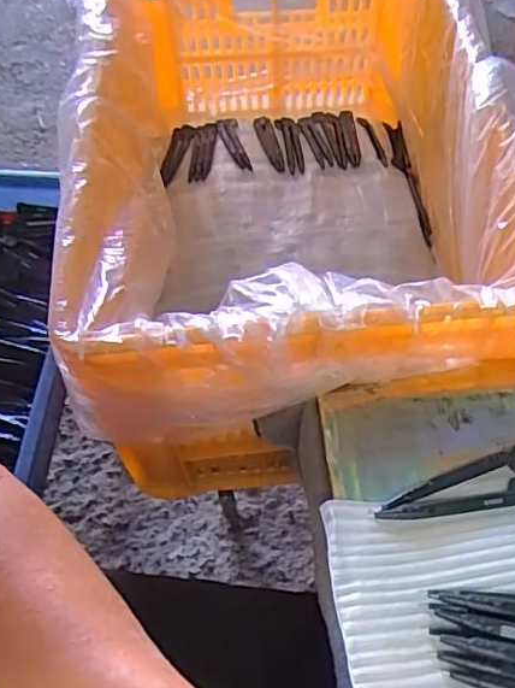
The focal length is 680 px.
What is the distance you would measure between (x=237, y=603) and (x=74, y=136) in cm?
36.1

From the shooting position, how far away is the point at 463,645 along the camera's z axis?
1.114 ft

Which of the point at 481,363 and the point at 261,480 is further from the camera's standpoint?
the point at 261,480

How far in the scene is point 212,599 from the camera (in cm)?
46.7

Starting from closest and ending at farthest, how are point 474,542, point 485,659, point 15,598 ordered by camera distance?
point 15,598 < point 485,659 < point 474,542

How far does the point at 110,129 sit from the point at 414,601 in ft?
1.376

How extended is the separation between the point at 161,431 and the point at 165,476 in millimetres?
144

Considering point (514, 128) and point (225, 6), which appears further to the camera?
point (225, 6)

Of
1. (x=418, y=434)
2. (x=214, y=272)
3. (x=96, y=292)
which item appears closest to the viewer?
(x=418, y=434)

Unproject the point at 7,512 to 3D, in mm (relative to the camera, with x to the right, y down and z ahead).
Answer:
(-113, 76, 312)

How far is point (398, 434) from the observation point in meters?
0.424

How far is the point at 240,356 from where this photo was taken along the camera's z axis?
43.8 centimetres

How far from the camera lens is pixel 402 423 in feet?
1.399

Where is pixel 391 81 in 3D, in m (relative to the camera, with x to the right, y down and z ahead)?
(0.149, -0.291, 0.754)

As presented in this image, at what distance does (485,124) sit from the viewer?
0.527 m

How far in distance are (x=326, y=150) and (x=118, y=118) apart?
0.264 m

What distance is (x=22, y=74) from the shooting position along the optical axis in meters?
1.401

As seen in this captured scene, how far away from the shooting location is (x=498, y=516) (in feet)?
1.267

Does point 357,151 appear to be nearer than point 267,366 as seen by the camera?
No

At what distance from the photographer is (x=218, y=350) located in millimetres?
432

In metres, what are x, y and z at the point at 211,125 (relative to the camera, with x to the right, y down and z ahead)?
(-0.054, -0.254, 0.798)

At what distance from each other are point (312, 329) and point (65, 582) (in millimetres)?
215

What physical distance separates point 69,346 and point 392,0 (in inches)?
19.73
